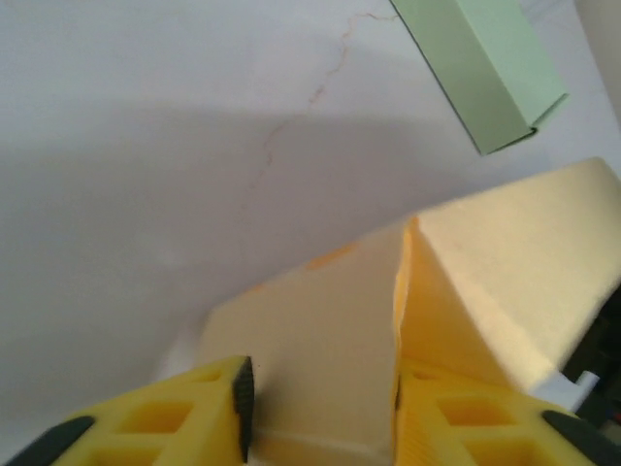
What distance separates pixel (231, 342) from the camera?
[A] 126 mm [B] 81 mm
Answer: A
Let me know the depth of pixel (166, 104).
[A] 173 mm [B] 96 mm
Answer: A
Is pixel (387, 224) nearer the camera than pixel (235, 242) is?
[A] Yes [B] No
Answer: B
If I'm looking through this camera, how far away is pixel (210, 354)?
[A] 79 mm [B] 137 mm [C] 26 mm [D] 45 mm
Answer: B
So how far away from us is pixel (567, 337) in this picture?
[A] 43 mm [B] 20 mm [C] 195 mm [D] 91 mm
Answer: D
Measure pixel (567, 337) to pixel (166, 104), straight line.
[A] 296 mm [B] 173 mm
Answer: B
